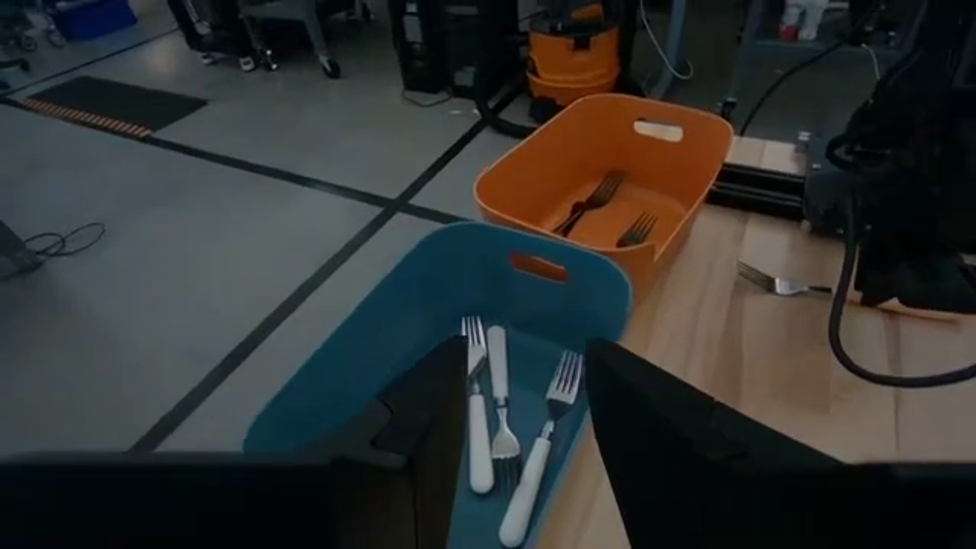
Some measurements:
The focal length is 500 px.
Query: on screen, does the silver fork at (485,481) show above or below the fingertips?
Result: below
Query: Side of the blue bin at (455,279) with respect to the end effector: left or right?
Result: left
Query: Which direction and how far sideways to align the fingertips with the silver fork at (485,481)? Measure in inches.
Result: left 0.6
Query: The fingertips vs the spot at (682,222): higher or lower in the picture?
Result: lower
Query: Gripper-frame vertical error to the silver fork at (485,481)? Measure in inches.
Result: down 8.7
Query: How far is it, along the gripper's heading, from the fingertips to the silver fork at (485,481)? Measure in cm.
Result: 20.8
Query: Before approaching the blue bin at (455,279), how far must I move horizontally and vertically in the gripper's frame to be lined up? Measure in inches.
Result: left 1.8, down 4.1
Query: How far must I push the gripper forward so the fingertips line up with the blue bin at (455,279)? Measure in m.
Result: 0.342
